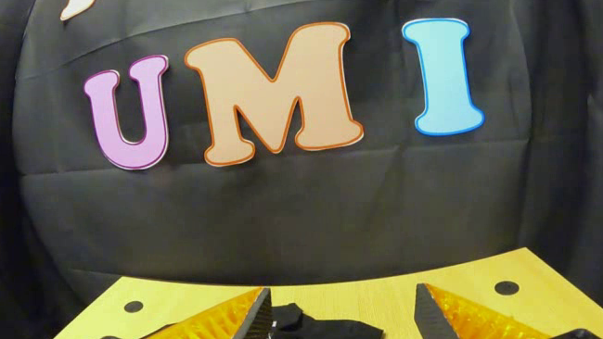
the spot at pixel (215, 136) z-depth: 65.0 centimeters.
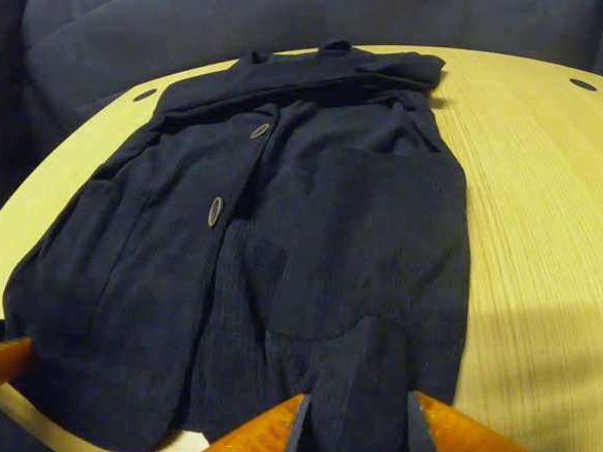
the spot at pixel (278, 232) z-depth: 21.2 centimeters.
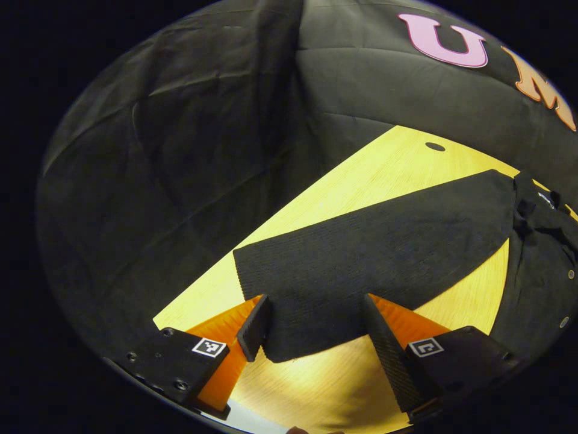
the spot at pixel (287, 305) z-depth: 13.5 centimeters.
